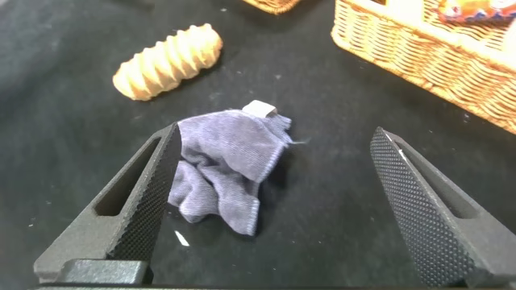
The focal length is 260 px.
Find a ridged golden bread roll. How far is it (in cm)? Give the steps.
Location: (169, 63)
Edges: (118, 90), (219, 37)
Span in the image = √((219 − 118)² + (90 − 37)²) = 114 px
True span ≈ 14.5 cm
Depth = focal length × true span ÷ span in the image = 260 × 14.5 ÷ 114 = 33.1 cm
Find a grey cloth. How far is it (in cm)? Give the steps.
Location: (235, 142)
Edges: (223, 219), (237, 110)
Span in the image = √((237 − 223)² + (219 − 110)²) = 110 px
True span ≈ 10.1 cm
Depth = focal length × true span ÷ span in the image = 260 × 10.1 ÷ 110 = 23.9 cm
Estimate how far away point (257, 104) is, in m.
0.267
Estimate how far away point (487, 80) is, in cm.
20.6
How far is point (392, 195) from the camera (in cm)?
10.8
